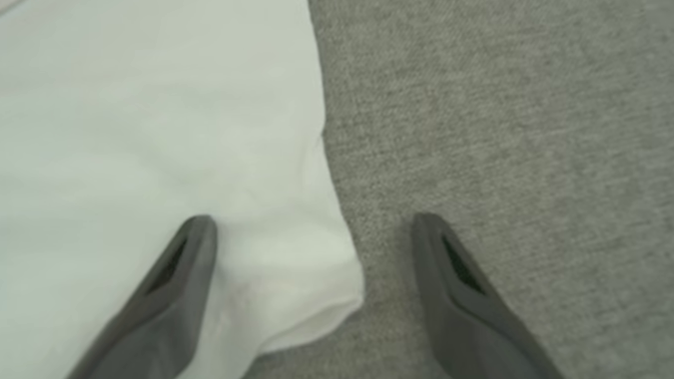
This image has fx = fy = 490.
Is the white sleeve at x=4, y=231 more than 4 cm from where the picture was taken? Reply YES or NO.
YES
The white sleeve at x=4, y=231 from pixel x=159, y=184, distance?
3.0 cm
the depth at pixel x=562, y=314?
9.3 cm
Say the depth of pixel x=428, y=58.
11.1 cm
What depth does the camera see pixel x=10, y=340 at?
8.1 cm
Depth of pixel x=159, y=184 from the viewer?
9.5 cm
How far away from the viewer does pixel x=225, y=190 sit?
9.5 cm
